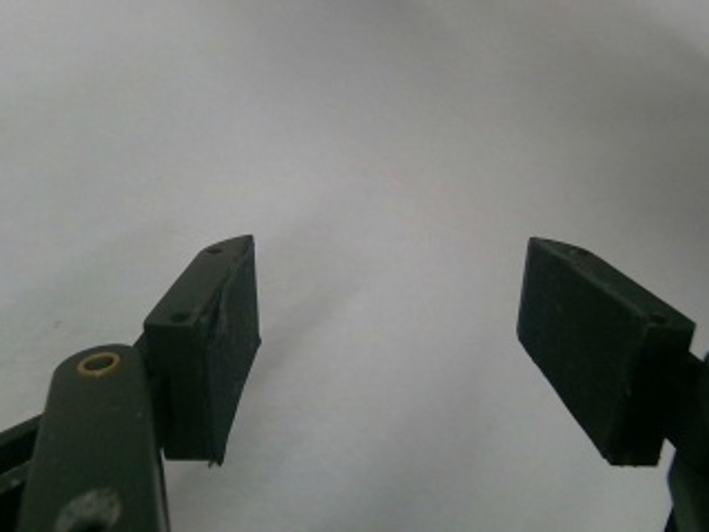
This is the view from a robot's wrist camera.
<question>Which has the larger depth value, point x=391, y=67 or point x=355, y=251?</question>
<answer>point x=391, y=67</answer>
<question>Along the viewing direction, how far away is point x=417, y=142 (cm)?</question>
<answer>around 19.7cm</answer>
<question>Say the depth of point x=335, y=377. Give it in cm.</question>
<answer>around 14.9cm</answer>
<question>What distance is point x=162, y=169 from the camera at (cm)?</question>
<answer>around 15.5cm</answer>
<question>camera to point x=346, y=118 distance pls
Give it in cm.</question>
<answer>around 18.9cm</answer>
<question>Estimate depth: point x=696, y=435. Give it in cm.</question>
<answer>around 6.8cm</answer>
